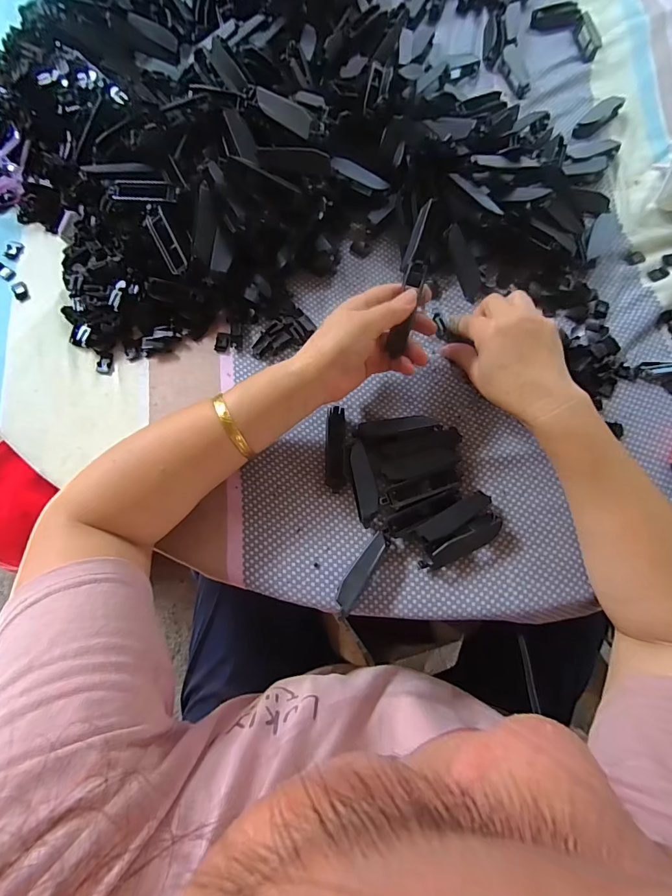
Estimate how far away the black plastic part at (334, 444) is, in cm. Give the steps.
Endpoints: (334, 405), (336, 492)
Real size ~ 7.8 cm
Size in the image = sqrt((336 - 334)**2 + (492 - 405)**2) = 87 px
Focal length ~ 400 px
Distance = focal length * real size / size in the image = 400 * 7.8 / 87 = 35.9 cm
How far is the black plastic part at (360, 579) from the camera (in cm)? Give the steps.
Endpoints: (385, 535), (339, 611)
Real size ~ 7.3 cm
Size in the image = sqrt((385 - 339)**2 + (611 - 535)**2) = 89 px
Distance = focal length * real size / size in the image = 400 * 7.3 / 89 = 32.8 cm
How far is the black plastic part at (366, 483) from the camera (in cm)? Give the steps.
Endpoints: (353, 442), (370, 526)
Real size ~ 7.5 cm
Size in the image = sqrt((370 - 353)**2 + (526 - 442)**2) = 86 px
Distance = focal length * real size / size in the image = 400 * 7.5 / 86 = 34.9 cm
